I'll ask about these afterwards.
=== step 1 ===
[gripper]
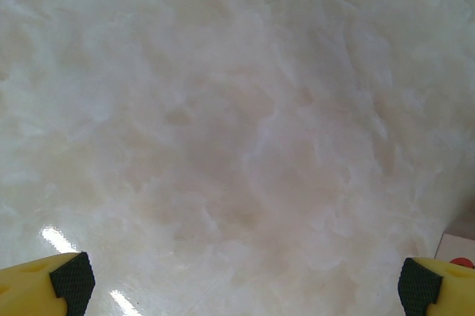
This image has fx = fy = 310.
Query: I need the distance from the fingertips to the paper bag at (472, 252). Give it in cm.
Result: approx 15.9cm
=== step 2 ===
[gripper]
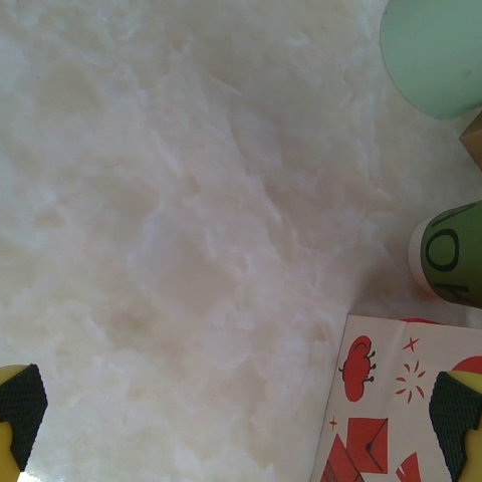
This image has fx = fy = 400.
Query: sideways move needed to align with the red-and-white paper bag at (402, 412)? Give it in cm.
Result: That's 7.8cm right.
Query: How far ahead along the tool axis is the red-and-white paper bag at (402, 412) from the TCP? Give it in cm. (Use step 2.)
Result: About 6.3cm along the axis.
